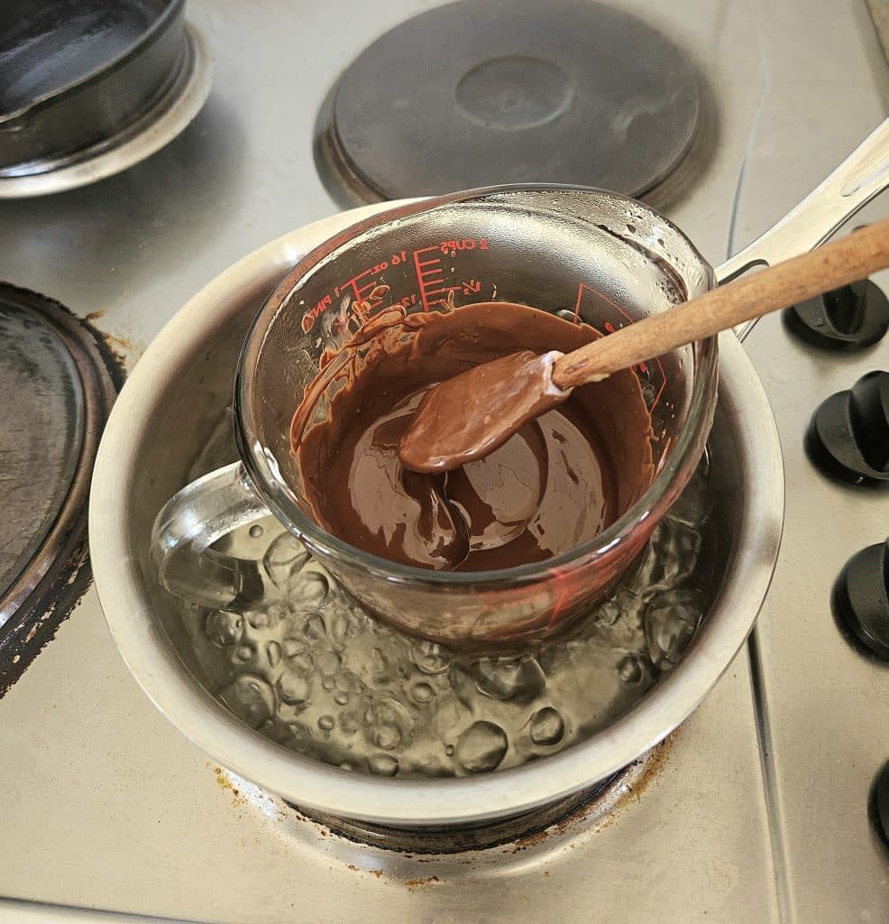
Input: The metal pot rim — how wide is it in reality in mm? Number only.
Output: 167
